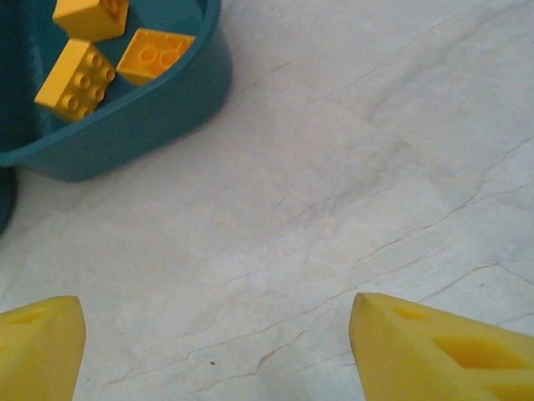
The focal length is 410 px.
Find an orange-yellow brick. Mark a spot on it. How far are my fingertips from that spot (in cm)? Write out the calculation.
Where the fingertips would meet: pixel (215, 316), depth ≈ 9.3 cm
Orange-yellow brick: pixel (153, 51), depth ≈ 25.1 cm
Forward = object depth − fingertip depth = 25.1 − 9.3 = 15.8 cm
Right of the fingertips ≈ -3.6 cm
Down from the fingertips ≈ -10.5 cm
Distance = √(forward² + right² + down²) = √(15.8² + (-3.6)² + (-10.5)²) = 19.3 cm
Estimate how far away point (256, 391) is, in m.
0.180
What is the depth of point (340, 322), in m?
0.179
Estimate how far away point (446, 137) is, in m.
0.194
